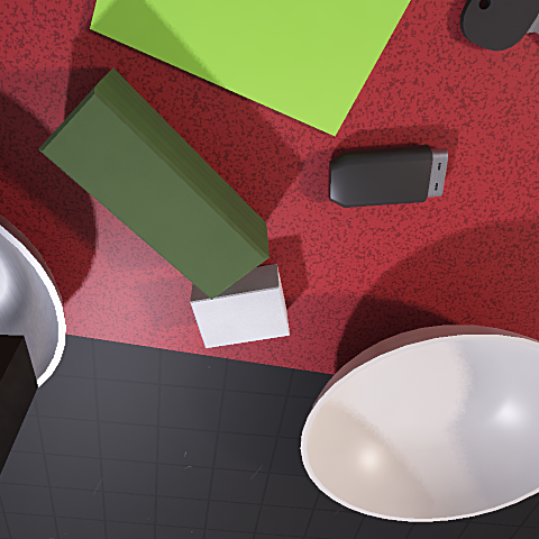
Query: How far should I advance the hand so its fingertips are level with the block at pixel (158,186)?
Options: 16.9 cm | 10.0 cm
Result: 10.0 cm
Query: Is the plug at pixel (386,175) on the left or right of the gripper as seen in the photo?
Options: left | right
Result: right
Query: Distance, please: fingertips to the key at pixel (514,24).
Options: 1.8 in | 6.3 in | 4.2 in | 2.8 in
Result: 6.3 in
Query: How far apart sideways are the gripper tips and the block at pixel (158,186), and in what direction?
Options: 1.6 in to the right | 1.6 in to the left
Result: 1.6 in to the left
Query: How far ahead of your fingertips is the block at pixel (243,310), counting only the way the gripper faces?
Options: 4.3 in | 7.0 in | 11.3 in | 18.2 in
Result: 4.3 in
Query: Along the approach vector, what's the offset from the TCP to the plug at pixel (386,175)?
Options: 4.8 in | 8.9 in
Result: 4.8 in
